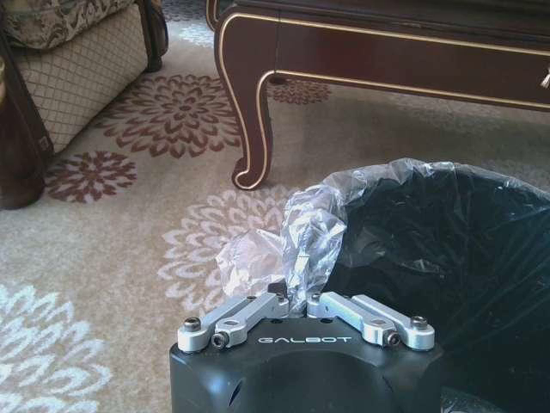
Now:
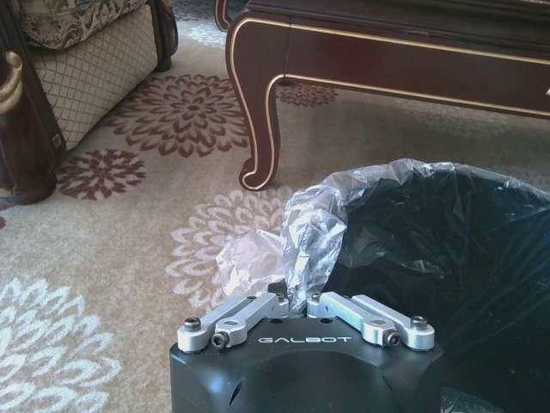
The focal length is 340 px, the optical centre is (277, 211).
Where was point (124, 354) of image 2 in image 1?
[114, 360]
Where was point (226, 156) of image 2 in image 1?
[218, 156]
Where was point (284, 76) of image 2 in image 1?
[275, 72]
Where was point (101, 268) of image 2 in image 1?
[91, 273]
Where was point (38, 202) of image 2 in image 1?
[25, 206]
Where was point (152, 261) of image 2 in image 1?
[143, 265]
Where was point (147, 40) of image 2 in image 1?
[136, 40]
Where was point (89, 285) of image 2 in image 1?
[79, 290]
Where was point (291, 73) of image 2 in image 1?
[282, 69]
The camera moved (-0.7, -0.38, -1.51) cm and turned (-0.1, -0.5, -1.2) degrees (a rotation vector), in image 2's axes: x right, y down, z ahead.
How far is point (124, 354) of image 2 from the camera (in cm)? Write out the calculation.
Same point in image 1: (114, 360)
Lens distortion: small
With the camera's turn undone = (114, 360) rotated by (0.1, 0.5, 1.2) degrees = (115, 355)
Parallax in x = 115 - 124 = -9 px, too small to triangulate
Depth by eye ~ 56.1 cm
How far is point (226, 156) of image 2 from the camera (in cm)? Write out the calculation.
Same point in image 1: (218, 156)
Lens distortion: small
With the camera's turn undone = (218, 156) rotated by (0.1, 0.5, 1.2) degrees = (222, 154)
Parallax in x = 222 - 226 = -4 px, too small to triangulate
Depth by eye ~ 100.3 cm
